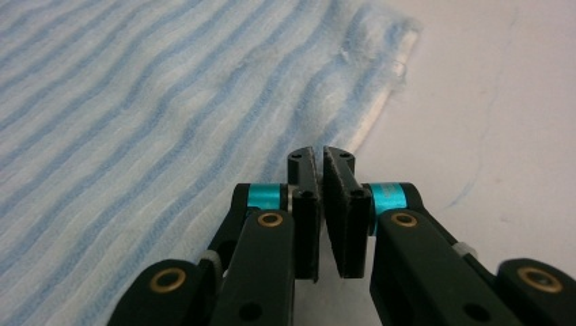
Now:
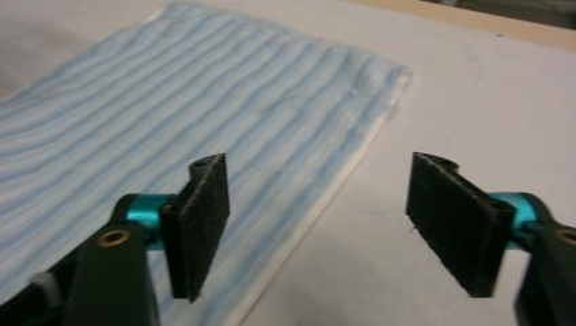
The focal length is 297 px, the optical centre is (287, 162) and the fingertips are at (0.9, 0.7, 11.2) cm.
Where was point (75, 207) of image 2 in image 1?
out of view
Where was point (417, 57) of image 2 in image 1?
[428, 5]
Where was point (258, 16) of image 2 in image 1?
out of view
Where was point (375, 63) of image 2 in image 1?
[372, 12]
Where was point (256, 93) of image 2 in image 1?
[207, 56]
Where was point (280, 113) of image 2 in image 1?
[243, 87]
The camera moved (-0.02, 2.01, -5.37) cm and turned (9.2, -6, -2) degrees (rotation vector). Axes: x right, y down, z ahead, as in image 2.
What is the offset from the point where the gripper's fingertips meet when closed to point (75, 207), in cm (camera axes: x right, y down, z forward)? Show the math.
In image 1: out of view, so can't triangulate
Depth: about 16.7 cm
Right of the camera: about -12.1 cm
Down from the camera: about 2.5 cm
From the fingertips = (right, down, depth) - fingertips = (-12.1, 2.5, 16.7) - (0.9, 0.7, 11.2) = (-13.0, 1.8, 5.5) cm
If I closed now, would that point be between the fingertips? no
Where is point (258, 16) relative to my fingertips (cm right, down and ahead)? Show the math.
In image 1: out of view, so can't triangulate
Depth: about 28.6 cm
Right of the camera = (x - centre x) * depth / focal length = (258 - 287) * 28.6 / 297 = -2.8 cm
Down from the camera = (y - centre y) * depth / focal length = (16 - 162) * 28.6 / 297 = -14.1 cm
From the fingertips = (right, down, depth) - fingertips = (-2.8, -14.1, 28.6) - (0.9, 0.7, 11.2) = (-3.7, -14.8, 17.4) cm
If I closed now, would that point be between the fingertips? no
